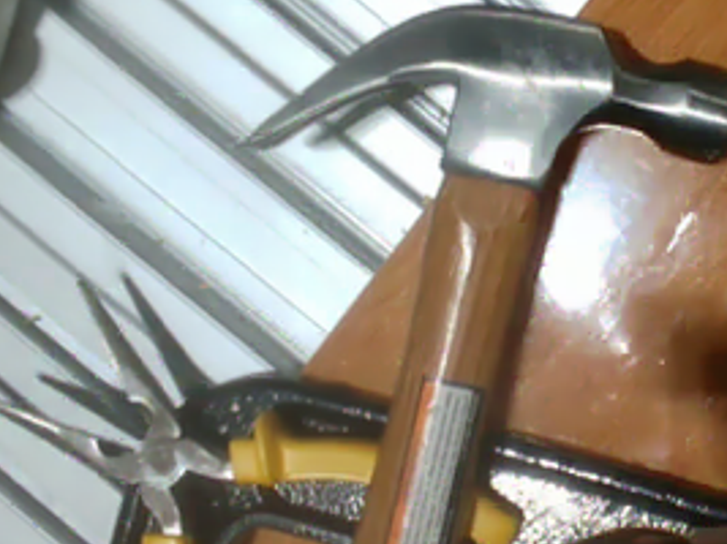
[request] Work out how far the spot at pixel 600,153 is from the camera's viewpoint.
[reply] 15.1 in
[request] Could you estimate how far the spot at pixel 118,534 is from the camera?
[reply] 16.3 in
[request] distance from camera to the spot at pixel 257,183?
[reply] 16.4 in
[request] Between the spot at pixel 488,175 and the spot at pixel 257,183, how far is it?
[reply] 3.8 in
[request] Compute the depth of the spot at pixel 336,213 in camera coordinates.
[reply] 16.2 in
